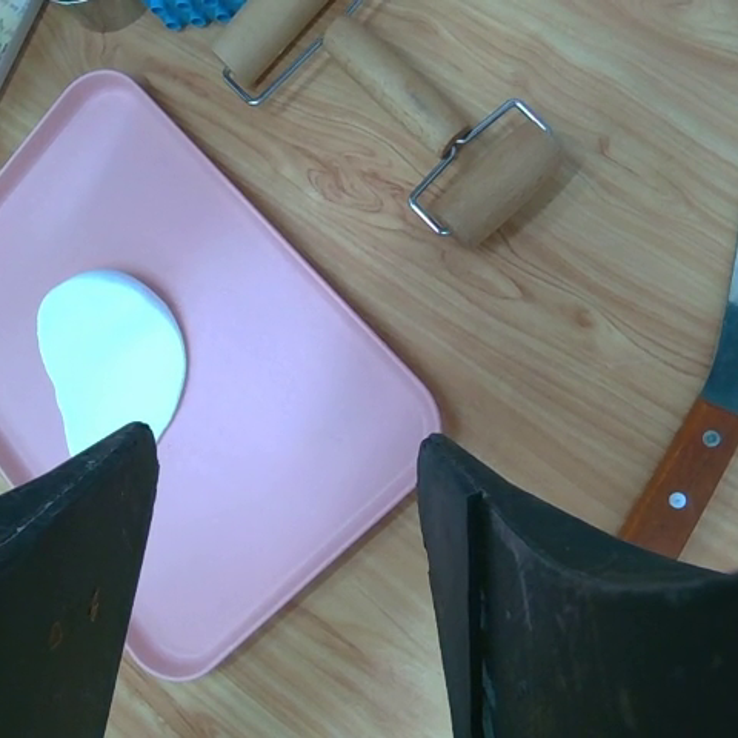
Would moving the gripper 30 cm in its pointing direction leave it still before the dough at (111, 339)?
No.
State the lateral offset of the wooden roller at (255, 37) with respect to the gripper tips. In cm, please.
Left by 2.3 cm.
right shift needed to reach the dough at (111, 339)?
No.
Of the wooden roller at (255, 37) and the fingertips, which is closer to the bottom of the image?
The fingertips.
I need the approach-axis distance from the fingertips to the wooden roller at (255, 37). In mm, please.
268 mm.
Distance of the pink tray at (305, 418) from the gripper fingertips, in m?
0.203 m.
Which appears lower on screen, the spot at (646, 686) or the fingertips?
The spot at (646, 686).
